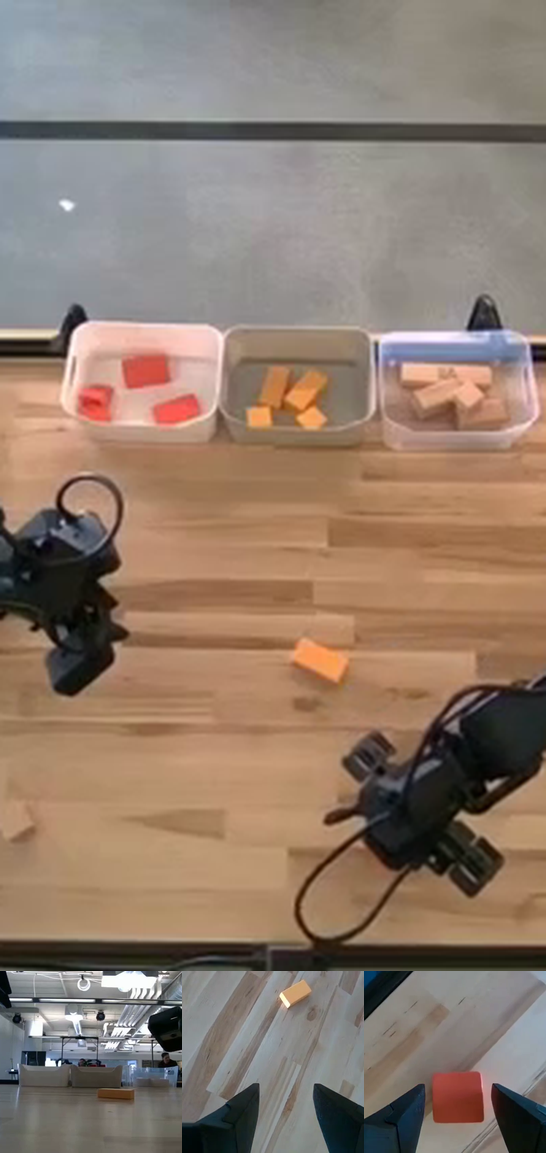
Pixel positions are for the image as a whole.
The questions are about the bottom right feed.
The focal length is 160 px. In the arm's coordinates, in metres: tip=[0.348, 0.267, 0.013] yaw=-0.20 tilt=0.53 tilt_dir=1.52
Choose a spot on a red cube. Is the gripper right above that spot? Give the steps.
Red cube: pixel (457, 1096)
Spot straight below the gripper: (460, 1090)
Error right in the picture ≈ -0.001 m
Error up in the picture ≈ -0.003 m
Picture right, in the arm's axes = (cos(yaw), sin(yaw)) = (cos(-0.20), sin(-0.20)) = (0.980, -0.199)
Picture up, in the arm's axes = (-sin(yaw), cos(yaw)) = (0.199, 0.980)
Move = error right · picture right + error up · picture up = -0.001 · (0.980, -0.199) + (-0.003) · (0.199, 0.980) = (-0.002, -0.003) m
Goal = tip + move = (0.348, 0.267) + (-0.002, -0.003) = (0.346, 0.264) m
Distance to move = √((-0.002)² + (-0.003)²) = 0.004 m
Lined up (within 0.02 m)? 0.004 < 0.02, so yes
